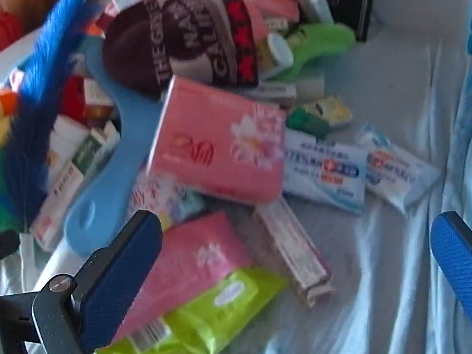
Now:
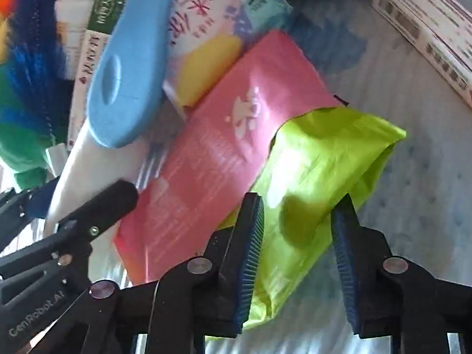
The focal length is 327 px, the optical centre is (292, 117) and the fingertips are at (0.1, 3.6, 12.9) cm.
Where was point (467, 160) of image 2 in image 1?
[290, 318]
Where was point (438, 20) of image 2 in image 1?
[286, 237]
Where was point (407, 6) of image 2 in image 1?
[270, 224]
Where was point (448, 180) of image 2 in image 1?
[278, 327]
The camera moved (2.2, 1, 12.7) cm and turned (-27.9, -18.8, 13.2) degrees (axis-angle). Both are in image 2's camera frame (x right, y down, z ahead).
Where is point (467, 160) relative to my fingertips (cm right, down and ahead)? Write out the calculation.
Match in image 1: (290, 318)
Lens distortion: too large to triangulate
Estimated depth: about 14.3 cm
Right of the camera: about 8.6 cm
Down from the camera: about 2.1 cm
Offset = (right, down, depth) - fingertips = (8.6, 2.1, 14.3) - (0.1, 3.6, 12.9) = (8.5, -1.5, 1.4) cm
Between the fingers? no
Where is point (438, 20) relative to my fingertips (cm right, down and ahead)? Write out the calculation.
Match in image 1: (286, 237)
Lens distortion: too large to triangulate
Estimated depth: about 16.0 cm
Right of the camera: about 8.0 cm
Down from the camera: about -5.3 cm
Offset = (right, down, depth) - fingertips = (8.0, -5.3, 16.0) - (0.1, 3.6, 12.9) = (7.9, -8.9, 3.1) cm
Between the fingers? no
